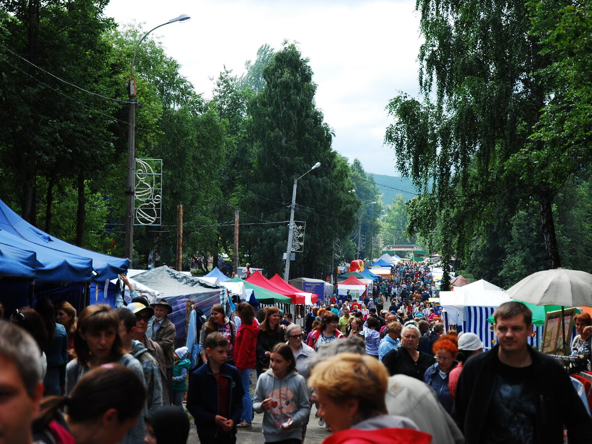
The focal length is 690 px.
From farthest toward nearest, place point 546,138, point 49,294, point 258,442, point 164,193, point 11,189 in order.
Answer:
point 164,193, point 11,189, point 546,138, point 49,294, point 258,442

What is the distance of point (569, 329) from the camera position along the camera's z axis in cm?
1094

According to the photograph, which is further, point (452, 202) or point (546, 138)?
point (452, 202)

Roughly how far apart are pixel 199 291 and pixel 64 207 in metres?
22.9

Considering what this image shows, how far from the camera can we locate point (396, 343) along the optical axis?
1000 cm

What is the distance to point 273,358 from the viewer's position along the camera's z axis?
20.5 ft

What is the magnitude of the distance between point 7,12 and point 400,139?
46.2 feet

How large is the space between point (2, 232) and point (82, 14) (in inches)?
548

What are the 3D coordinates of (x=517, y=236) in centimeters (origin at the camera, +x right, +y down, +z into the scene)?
(1281, 85, 3983)

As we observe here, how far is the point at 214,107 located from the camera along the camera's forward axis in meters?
49.9

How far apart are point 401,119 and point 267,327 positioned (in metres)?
15.3

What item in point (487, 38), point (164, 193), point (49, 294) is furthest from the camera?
point (164, 193)

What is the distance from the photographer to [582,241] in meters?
41.0

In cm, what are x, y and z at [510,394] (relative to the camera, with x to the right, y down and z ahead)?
(121, 97, 388)

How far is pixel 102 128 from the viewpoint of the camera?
24.1 metres

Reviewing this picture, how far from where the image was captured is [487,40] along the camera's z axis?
21.7m

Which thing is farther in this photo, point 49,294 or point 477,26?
point 477,26

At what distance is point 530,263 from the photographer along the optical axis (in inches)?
1544

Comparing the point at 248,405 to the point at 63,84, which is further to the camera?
the point at 63,84

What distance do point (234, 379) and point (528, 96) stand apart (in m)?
17.4

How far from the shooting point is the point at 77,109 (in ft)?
75.3

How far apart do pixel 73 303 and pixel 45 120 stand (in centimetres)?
1113

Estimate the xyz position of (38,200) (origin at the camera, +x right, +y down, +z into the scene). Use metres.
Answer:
(-11.90, -0.98, 31.99)
